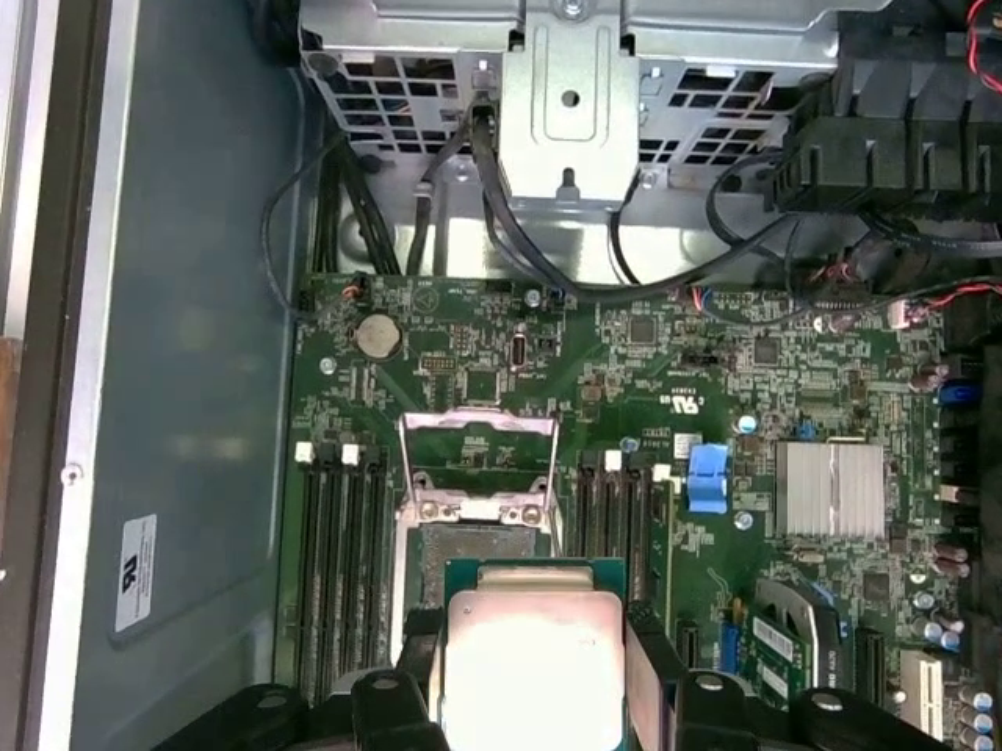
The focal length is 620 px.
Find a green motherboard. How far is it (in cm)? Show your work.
Position in the image: (645, 382)
Opposite edges: (286, 486), (938, 506)
Apparent size = sqrt((938 - 286)^2 + (506 - 486)^2) = 652 px
Actual size ≈ 29.9 cm
Depth = focal length * actual size / apparent size = 620 * 29.9 / 652 = 28.4 cm
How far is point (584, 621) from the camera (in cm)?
14.6
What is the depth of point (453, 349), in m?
0.291
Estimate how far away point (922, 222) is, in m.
0.260
